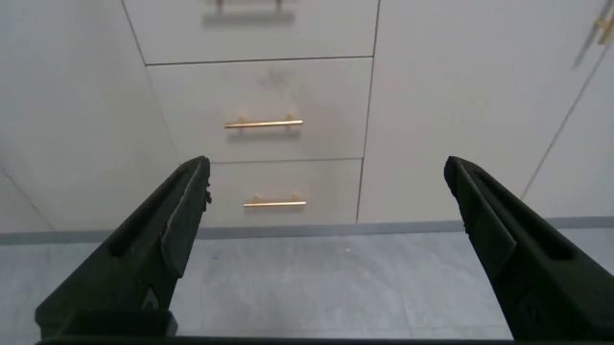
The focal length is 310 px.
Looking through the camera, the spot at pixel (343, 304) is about 0.794 meters away.
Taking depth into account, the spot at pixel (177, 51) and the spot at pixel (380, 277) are 0.711 meters apart.
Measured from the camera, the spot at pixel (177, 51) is 0.557 meters away.
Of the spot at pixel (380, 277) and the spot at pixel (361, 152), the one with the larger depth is the spot at pixel (380, 277).
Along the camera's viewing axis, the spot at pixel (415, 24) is 0.536 meters out.
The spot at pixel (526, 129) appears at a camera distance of 0.680 meters.
